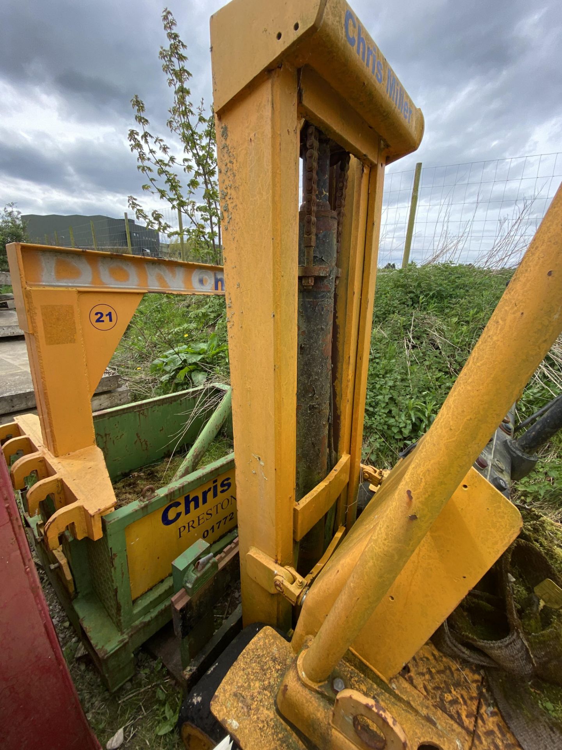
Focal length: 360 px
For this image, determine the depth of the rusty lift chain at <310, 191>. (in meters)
1.024 meters.
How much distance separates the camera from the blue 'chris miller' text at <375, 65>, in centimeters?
84.4 centimeters.
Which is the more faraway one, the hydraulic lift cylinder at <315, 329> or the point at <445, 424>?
The hydraulic lift cylinder at <315, 329>.
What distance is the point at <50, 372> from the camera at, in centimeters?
133.5 centimeters.
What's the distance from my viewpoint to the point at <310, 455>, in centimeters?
126.5 centimeters.
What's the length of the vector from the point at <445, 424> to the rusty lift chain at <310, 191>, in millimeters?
757 millimeters.
